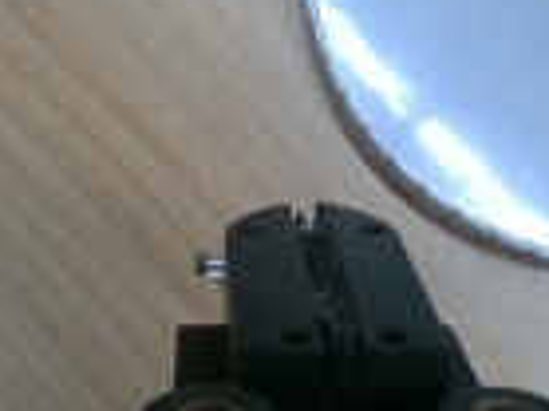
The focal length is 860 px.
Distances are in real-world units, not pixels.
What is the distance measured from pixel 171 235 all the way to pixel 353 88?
6.1 centimetres

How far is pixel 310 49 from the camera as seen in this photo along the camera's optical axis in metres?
0.230

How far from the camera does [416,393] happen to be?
81 millimetres

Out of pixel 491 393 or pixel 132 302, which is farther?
pixel 132 302

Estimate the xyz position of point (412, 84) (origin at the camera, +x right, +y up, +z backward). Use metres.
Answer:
(0.034, 0.030, -0.215)

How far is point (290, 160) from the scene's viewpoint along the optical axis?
22.7cm

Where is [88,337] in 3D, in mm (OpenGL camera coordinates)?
(-50, -35, -226)

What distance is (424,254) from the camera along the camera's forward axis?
0.223 meters

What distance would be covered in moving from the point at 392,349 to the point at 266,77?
157mm

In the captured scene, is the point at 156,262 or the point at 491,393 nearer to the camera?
the point at 491,393

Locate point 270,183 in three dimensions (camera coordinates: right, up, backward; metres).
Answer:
(-0.001, 0.006, -0.227)

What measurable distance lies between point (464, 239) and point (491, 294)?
0.051 ft

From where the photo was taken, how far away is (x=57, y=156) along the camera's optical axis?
231mm

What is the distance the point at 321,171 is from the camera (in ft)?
0.743

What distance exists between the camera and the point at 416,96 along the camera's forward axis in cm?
21.5

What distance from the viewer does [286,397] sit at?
3.19 inches

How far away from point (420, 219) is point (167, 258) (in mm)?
67

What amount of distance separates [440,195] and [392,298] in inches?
4.89

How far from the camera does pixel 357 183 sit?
0.226 metres

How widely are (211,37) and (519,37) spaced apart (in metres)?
0.079
